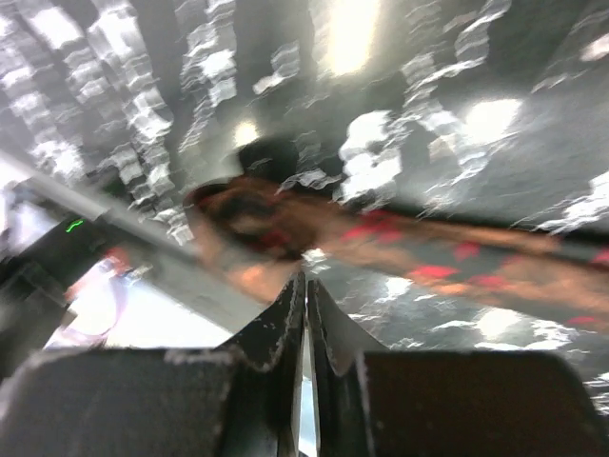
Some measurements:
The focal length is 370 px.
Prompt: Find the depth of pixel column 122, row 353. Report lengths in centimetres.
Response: 3 cm.

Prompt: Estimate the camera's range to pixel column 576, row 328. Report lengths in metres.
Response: 0.20 m.

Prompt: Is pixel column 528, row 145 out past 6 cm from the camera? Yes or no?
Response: Yes.

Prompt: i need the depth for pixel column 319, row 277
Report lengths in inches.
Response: 12 in.

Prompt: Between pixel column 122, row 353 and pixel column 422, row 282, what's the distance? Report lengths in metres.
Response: 0.20 m.

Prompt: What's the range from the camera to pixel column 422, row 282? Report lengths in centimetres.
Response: 21 cm.

